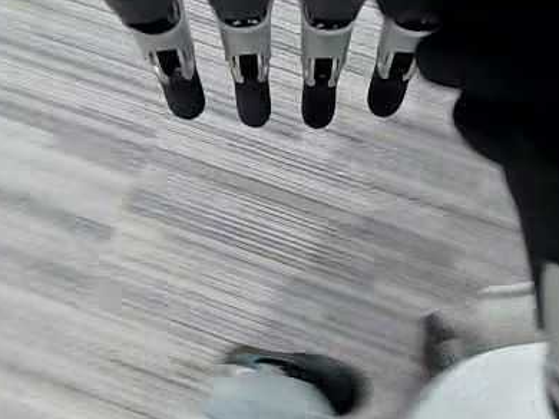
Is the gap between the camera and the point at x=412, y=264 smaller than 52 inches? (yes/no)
yes
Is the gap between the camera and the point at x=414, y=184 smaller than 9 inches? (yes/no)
no
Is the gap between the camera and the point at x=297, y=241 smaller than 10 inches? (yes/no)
no
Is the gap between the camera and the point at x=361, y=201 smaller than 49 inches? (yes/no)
yes
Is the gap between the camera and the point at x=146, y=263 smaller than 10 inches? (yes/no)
no
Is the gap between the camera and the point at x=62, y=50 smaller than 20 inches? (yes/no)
no
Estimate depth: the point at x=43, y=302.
Depth: 21.8 inches.
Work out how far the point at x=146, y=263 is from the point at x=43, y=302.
Somewhere around 5.0 inches.
